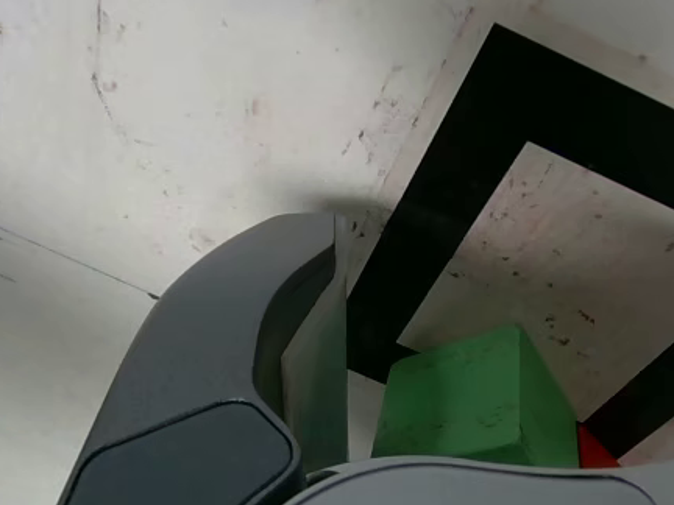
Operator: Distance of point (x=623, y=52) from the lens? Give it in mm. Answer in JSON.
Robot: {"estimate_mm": 120}
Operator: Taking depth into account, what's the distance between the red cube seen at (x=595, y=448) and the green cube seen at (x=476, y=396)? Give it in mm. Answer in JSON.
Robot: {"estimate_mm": 58}
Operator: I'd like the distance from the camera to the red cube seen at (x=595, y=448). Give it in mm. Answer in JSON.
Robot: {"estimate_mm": 180}
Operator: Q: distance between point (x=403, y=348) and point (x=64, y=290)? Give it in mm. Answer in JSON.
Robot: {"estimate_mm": 110}
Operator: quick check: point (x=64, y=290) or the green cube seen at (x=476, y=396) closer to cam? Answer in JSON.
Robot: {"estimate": "green cube seen at (x=476, y=396)"}
